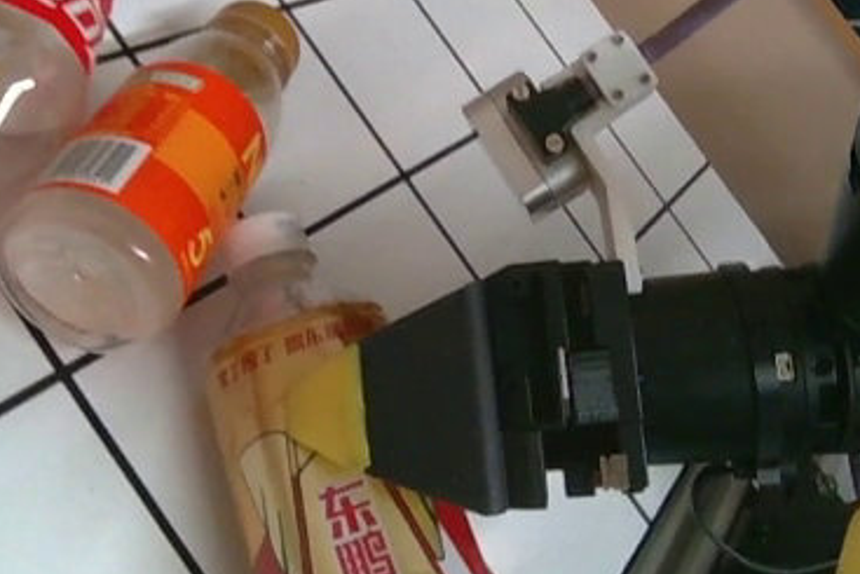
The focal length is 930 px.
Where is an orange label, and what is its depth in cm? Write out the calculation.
Pixel: (174, 148)
Opposite edges: (104, 107), (238, 210)
Size in the image = sqrt((238 - 104)^2 + (210 - 107)^2) = 169 px
Actual size: about 5.3 cm
Distance = focal length * actual size / size in the image = 930 * 5.3 / 169 = 29.2 cm
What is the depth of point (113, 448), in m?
0.289
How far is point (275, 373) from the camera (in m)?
0.279
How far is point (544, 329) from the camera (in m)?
0.238
